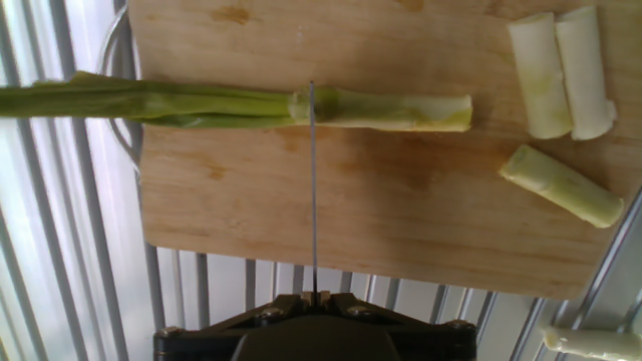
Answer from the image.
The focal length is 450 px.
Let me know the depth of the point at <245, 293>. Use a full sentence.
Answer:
The point at <245, 293> lies at roughly 14.9in from the camera.
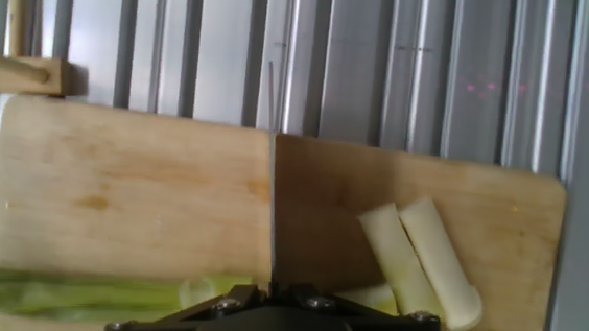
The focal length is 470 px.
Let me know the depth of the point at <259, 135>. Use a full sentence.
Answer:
The point at <259, 135> lies at roughly 10.8in from the camera.
